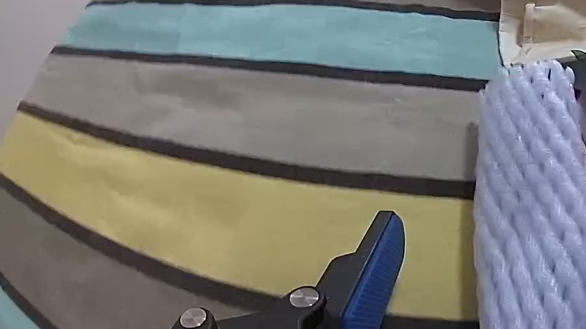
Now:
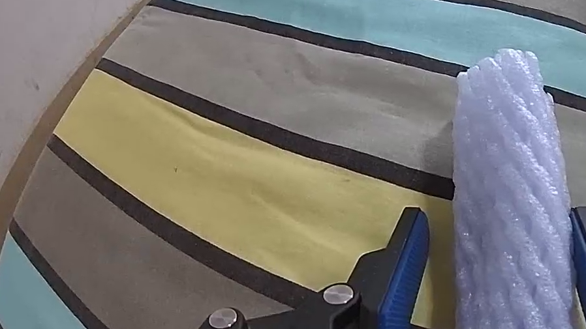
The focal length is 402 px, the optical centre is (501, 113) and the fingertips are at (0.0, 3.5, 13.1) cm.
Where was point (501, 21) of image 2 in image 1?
[285, 13]
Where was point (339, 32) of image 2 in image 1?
[162, 49]
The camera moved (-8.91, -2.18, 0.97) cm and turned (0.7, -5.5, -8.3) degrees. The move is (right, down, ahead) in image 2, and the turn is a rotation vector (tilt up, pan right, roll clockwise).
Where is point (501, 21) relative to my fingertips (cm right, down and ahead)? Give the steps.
In image 1: (285, 13)
Lens distortion: too large to triangulate
Estimated depth ~ 18.9 cm
Right of the camera = (x - centre x) * depth / focal length = (501 - 501) * 18.9 / 402 = 0.0 cm
Down from the camera = (y - centre y) * depth / focal length = (21 - 113) * 18.9 / 402 = -4.3 cm
From the fingertips = (right, down, depth) - fingertips = (0.0, -4.3, 18.9) - (0.0, 3.5, 13.1) = (0.0, -7.8, 5.8) cm
If I closed now, would that point be between the fingertips? no
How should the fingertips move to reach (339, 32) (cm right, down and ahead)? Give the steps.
In image 1: (162, 49)
Lens distortion: too large to triangulate
Estimated depth ~ 16.7 cm
Right of the camera ~ -7.2 cm
Down from the camera ~ -3.7 cm
From the fingertips = (right, down, depth) - fingertips = (-7.2, -3.7, 16.7) - (0.0, 3.5, 13.1) = (-7.2, -7.2, 3.6) cm
If I closed now, would that point be between the fingertips? no
